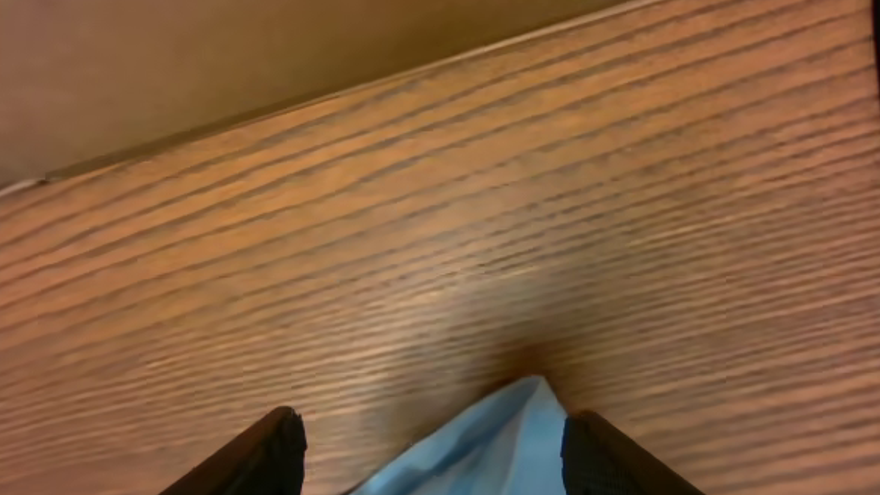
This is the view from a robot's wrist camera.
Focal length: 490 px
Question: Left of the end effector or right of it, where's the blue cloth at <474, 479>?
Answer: right

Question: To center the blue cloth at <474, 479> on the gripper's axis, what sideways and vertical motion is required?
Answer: 0.5 inches to the right, then 2.3 inches down

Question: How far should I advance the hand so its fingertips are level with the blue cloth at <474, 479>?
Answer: approximately 1.6 inches

